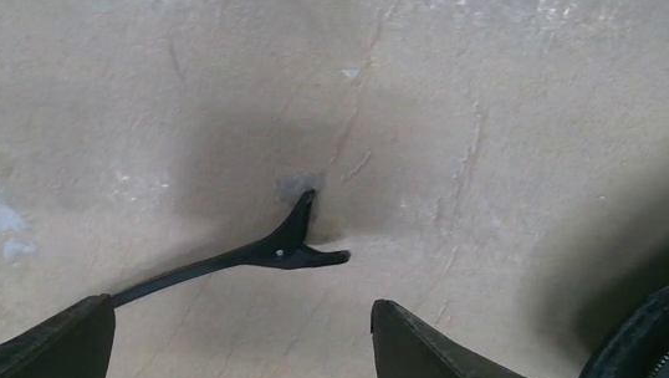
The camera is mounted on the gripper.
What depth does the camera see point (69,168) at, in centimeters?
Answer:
Roughly 17.2 cm
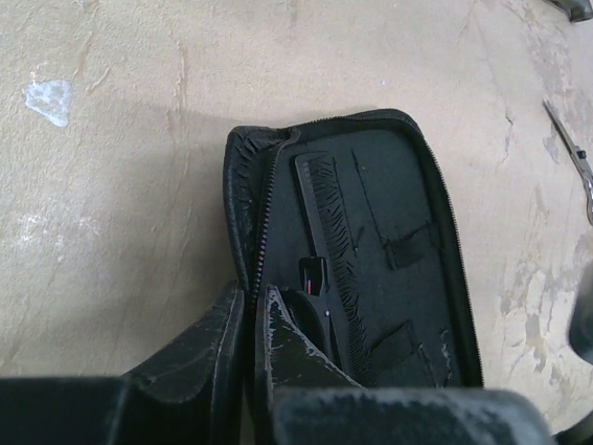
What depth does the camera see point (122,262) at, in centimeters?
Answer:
Roughly 17.0 cm
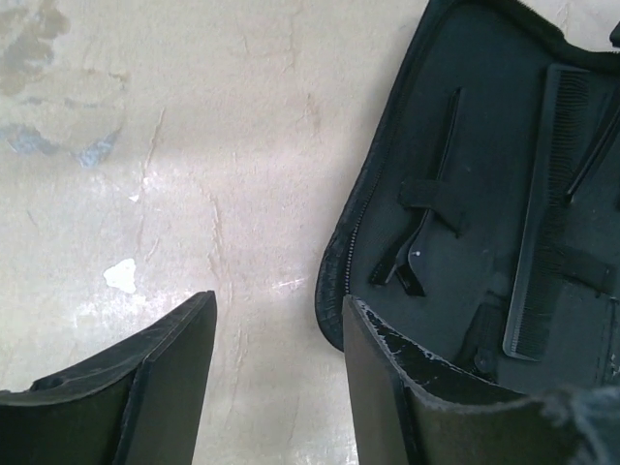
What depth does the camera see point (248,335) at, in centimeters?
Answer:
Roughly 21.2 cm
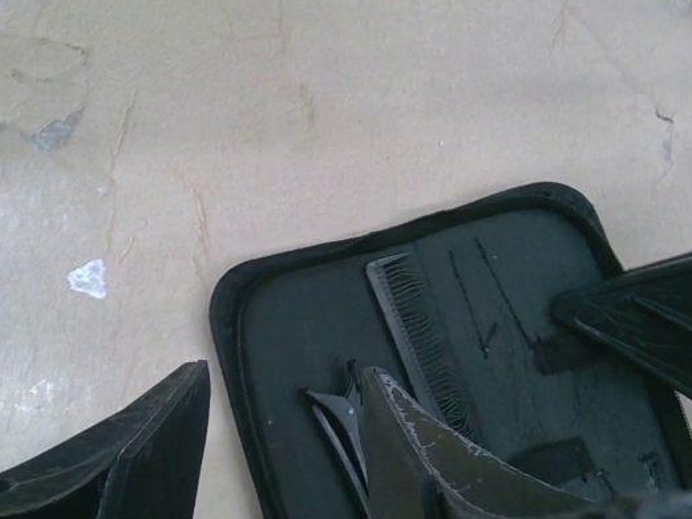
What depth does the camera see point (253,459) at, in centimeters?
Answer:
Roughly 23.3 cm
